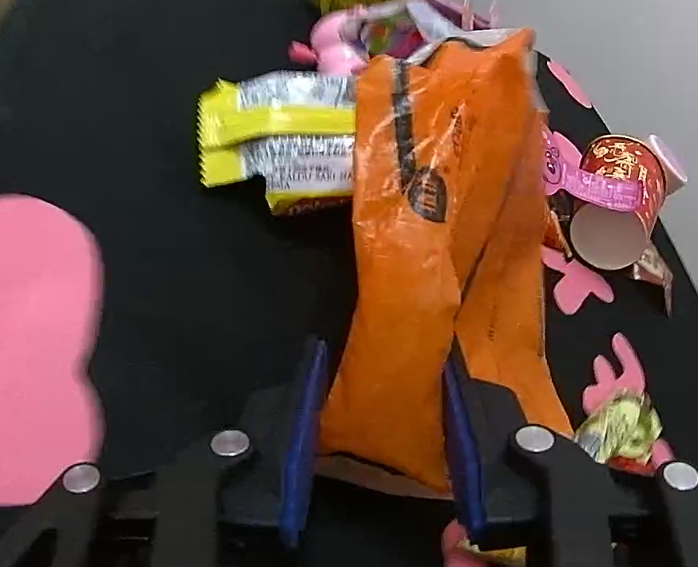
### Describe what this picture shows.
A gripper with blue-lined jaws is at a crumpled orange bag on a black surface, surrounded by yellow and silver wrappers, a red patterned paper cup and various pink items.

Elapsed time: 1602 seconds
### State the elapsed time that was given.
The elapsed time given is 1602 seconds.

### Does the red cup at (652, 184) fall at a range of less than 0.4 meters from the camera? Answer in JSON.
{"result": true}

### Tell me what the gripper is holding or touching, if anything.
The gripper has a crumpled orange bag between its jaws.

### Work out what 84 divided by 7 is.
84 divided by 7 is 12.

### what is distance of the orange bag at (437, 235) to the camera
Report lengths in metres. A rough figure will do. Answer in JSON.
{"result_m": 0.10}

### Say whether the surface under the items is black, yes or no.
Yes, the surface under the items is black.

